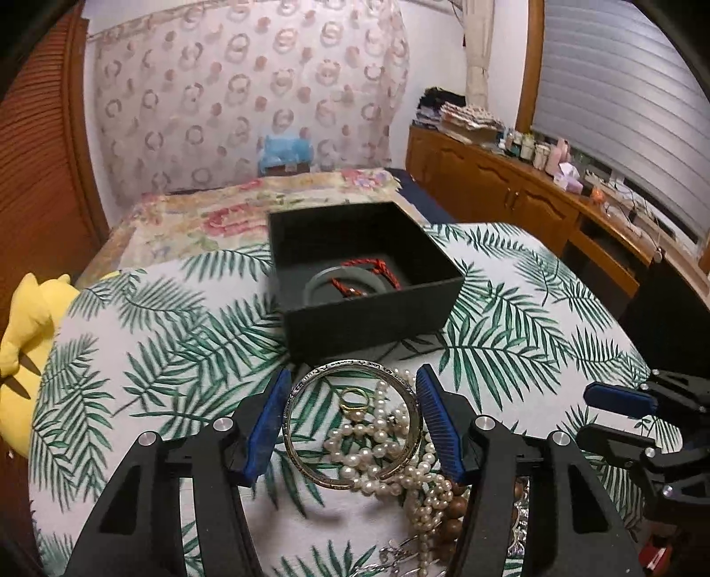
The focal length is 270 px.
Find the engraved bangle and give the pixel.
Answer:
[353, 421]

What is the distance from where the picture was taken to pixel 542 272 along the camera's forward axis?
30.2 cm

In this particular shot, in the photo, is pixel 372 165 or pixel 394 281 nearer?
pixel 394 281

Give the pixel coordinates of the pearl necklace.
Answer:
[390, 448]

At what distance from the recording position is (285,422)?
108 mm

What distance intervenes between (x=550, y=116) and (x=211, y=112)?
2.237 metres

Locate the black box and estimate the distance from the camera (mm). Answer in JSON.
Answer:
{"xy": [363, 274], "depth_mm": 251}

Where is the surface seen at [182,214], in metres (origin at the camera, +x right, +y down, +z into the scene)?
(-0.746, -0.382, 0.968)

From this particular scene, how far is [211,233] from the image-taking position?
86.1 centimetres

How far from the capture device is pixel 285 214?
23.5 centimetres

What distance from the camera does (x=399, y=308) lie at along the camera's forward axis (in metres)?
0.179

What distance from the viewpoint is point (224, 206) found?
1.021 meters

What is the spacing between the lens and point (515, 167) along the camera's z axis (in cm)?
111.2

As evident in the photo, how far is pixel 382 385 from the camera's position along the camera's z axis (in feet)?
0.593

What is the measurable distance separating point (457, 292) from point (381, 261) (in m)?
0.100

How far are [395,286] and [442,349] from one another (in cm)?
7.6

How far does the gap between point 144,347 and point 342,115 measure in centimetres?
202.8

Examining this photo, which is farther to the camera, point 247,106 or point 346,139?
point 346,139

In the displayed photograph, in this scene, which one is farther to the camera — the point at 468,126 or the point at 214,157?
the point at 214,157

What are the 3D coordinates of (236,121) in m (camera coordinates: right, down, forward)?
(-0.811, -1.237, 1.438)
